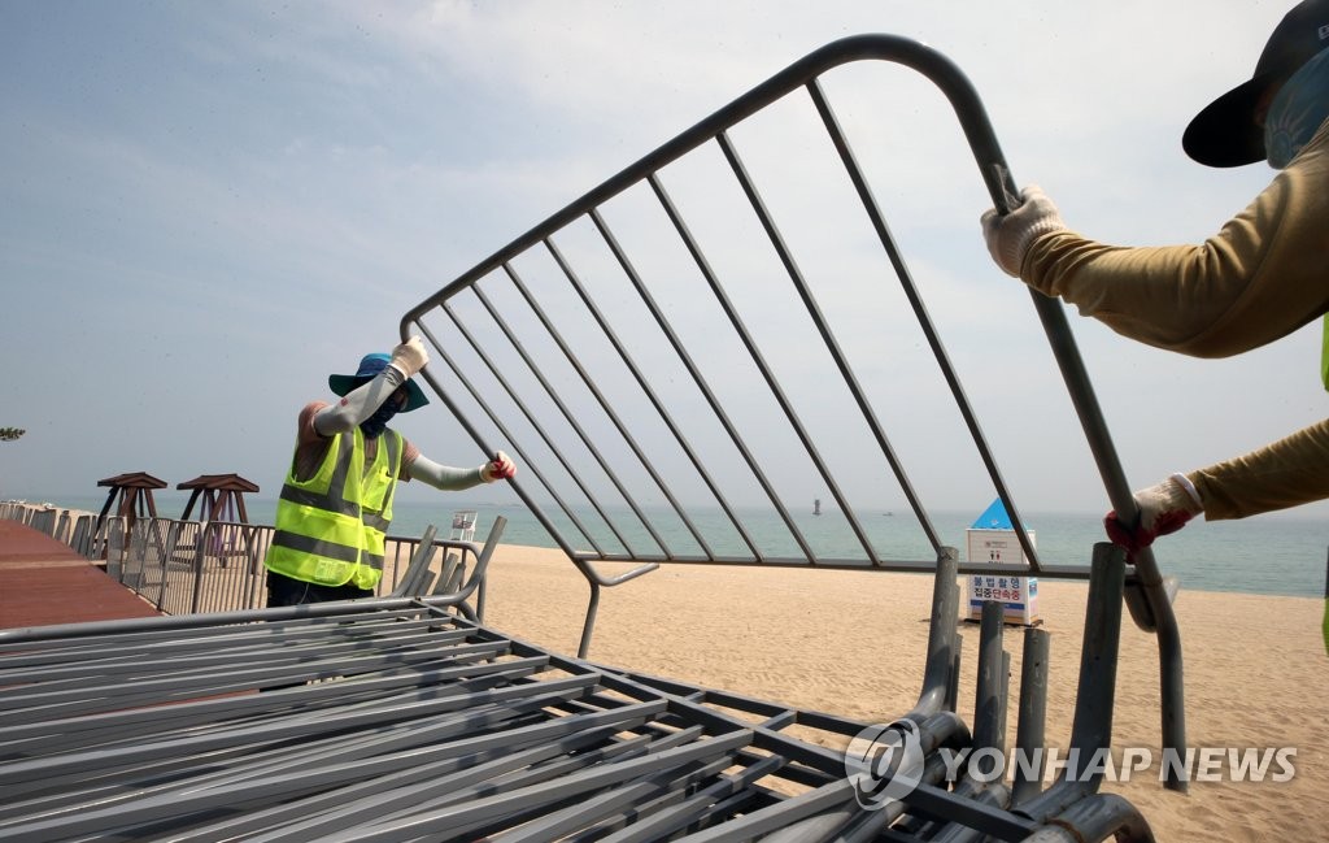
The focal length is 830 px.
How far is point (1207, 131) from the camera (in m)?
1.333
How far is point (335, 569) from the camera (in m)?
2.629
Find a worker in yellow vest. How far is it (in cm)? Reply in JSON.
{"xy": [354, 483], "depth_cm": 271.2}
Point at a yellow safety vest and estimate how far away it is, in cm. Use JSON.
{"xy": [338, 515], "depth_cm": 264.3}
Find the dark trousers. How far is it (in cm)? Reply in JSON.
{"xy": [308, 592], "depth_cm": 264.9}
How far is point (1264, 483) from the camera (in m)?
1.384
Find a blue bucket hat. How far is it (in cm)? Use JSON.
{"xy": [371, 374], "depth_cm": 291.0}
